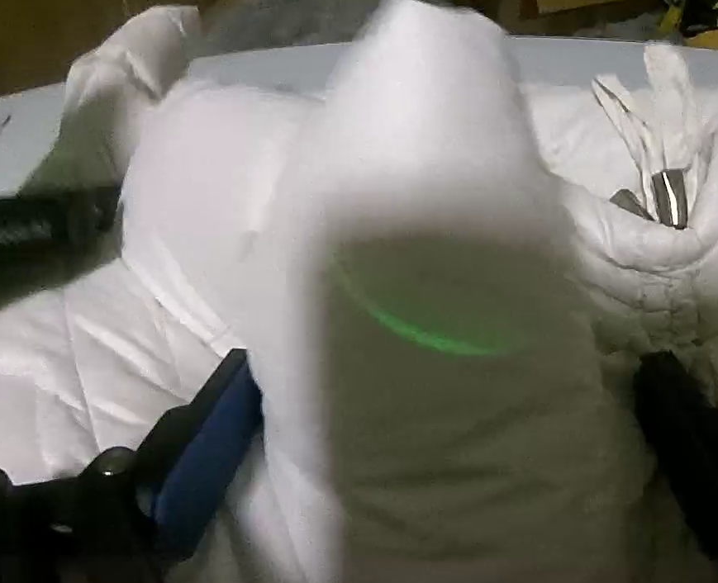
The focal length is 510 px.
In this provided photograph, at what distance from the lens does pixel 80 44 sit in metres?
0.893

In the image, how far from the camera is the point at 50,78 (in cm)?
83.4

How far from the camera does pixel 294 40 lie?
1207mm

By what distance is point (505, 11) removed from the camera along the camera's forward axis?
97.8cm

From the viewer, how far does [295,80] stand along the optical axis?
0.342 m

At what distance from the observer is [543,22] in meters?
0.979

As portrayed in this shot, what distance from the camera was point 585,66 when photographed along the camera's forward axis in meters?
0.339

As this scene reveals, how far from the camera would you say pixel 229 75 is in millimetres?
373

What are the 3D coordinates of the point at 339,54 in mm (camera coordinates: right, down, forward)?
(-20, -175, 350)

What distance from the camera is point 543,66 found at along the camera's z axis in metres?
0.347
